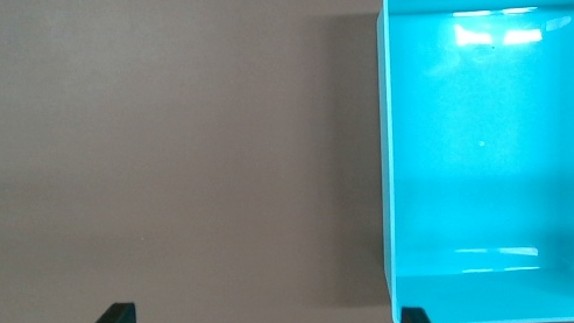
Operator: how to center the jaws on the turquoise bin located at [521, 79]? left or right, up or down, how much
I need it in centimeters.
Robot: 25.4cm right / 10.0cm up
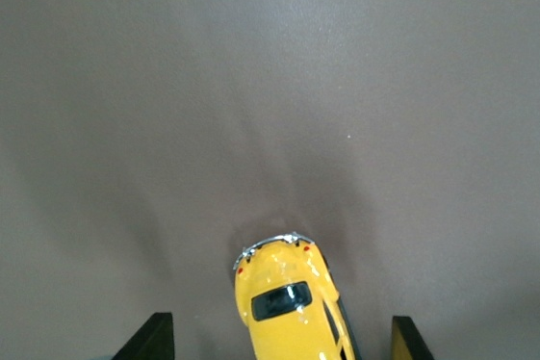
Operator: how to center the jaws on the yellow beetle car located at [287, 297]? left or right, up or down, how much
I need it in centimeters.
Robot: 0.1cm right / 1.5cm up
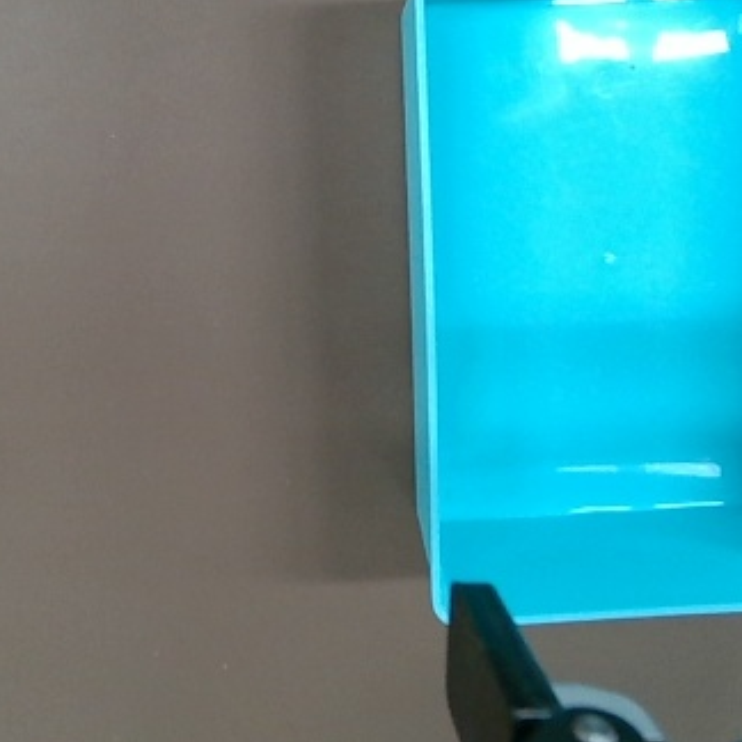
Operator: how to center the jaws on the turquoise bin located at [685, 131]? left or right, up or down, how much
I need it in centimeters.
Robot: 25.2cm right / 10.3cm up
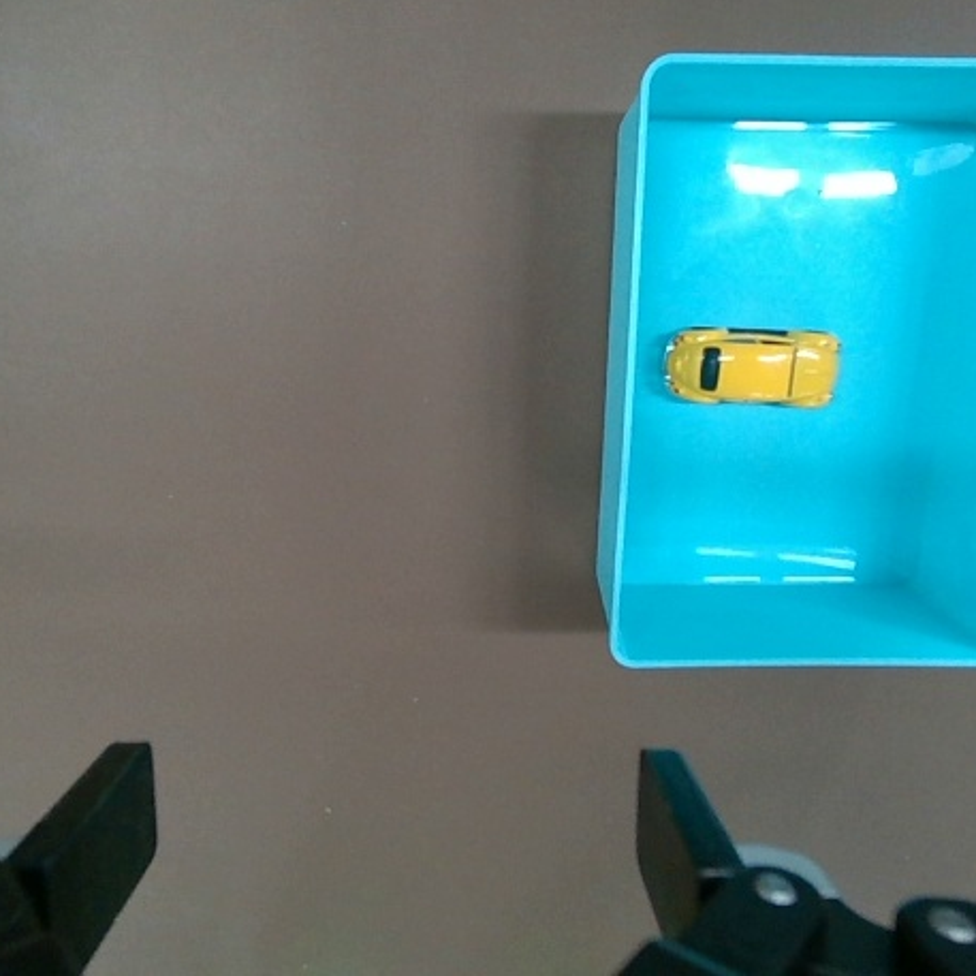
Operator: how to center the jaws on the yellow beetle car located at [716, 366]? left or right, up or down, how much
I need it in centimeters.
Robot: 17.0cm right / 8.1cm up
